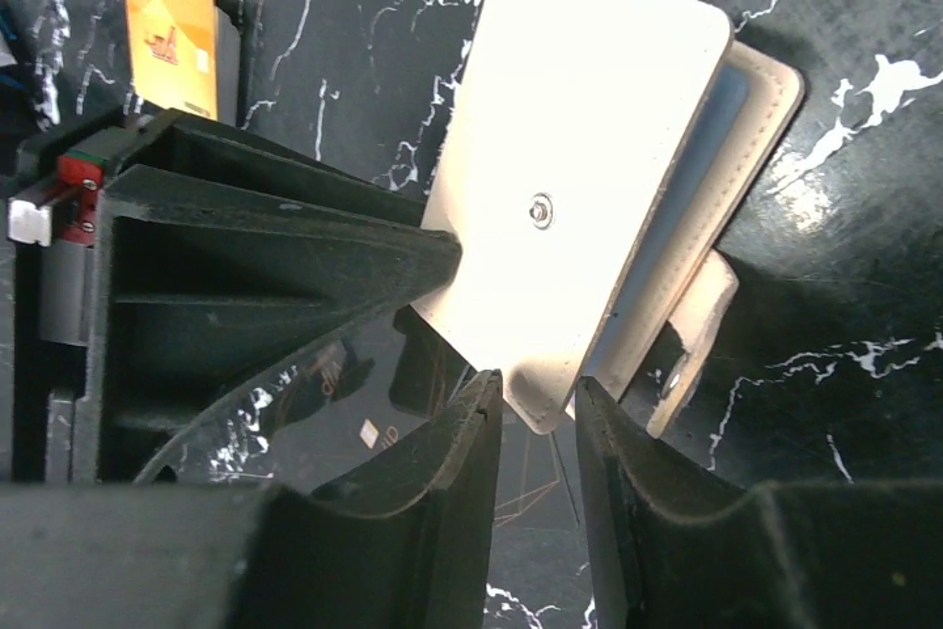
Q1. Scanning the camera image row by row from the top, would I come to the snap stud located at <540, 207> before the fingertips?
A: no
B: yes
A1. B

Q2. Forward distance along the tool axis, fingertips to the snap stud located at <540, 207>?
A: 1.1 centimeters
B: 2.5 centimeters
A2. B

